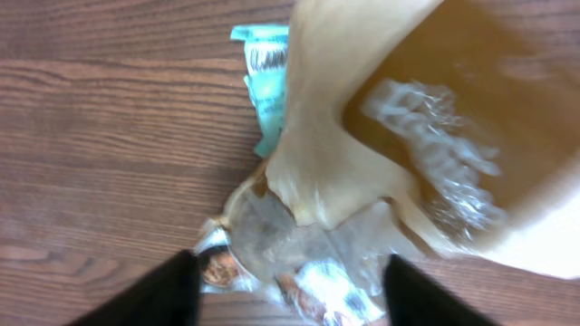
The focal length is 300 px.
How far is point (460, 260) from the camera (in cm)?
19.8
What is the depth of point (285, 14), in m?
0.174
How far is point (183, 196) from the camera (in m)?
0.220
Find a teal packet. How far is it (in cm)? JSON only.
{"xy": [265, 37], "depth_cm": 17.8}
